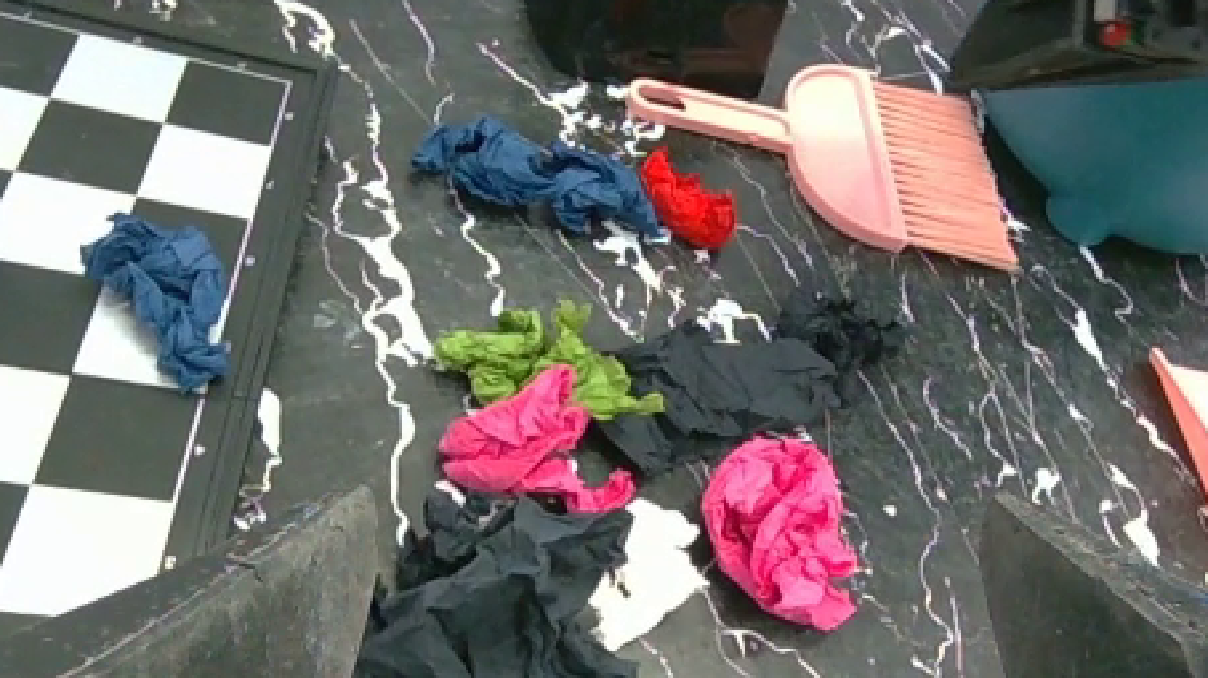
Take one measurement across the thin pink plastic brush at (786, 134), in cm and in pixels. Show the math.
Physical span: about 19.3 cm
Endpoints: (629, 89), (997, 195)
Span in pixels = sqrt((997 - 629)^2 + (195 - 89)^2) = 383 px
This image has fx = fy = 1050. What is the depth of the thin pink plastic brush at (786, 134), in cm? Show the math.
Depth = focal length * physical span / span in pixels = 1050 * 19.3 / 383 = 52.9 cm
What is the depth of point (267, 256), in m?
0.343
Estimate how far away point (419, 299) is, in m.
0.381
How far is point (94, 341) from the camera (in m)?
0.305
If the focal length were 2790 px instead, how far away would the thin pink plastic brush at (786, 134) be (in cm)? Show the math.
Depth = focal length * physical span / span in pixels = 2790 * 19.3 / 383 = 140.6 cm
